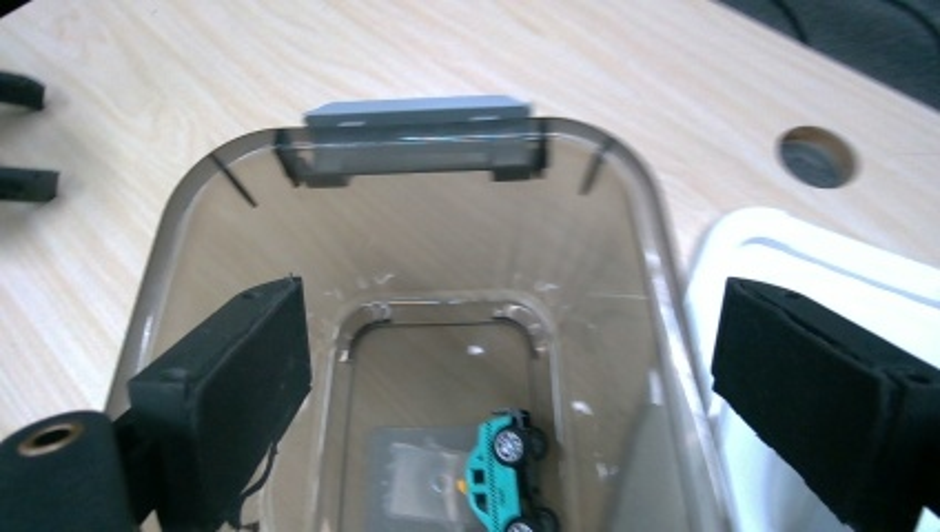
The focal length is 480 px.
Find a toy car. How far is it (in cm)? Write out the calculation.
Position in the image: (499, 482)
Edge pixels: (461, 481), (535, 469)
Apparent size = √((535 - 461)² + (481 - 469)²) = 75 px
Real size ≈ 3.3 cm
Distance from the camera = focal length · real size / apparent size = 480 · 3.3 / 75 = 21.1 cm
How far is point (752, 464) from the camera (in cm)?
23.1
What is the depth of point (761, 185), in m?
0.306
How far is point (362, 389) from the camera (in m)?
0.262
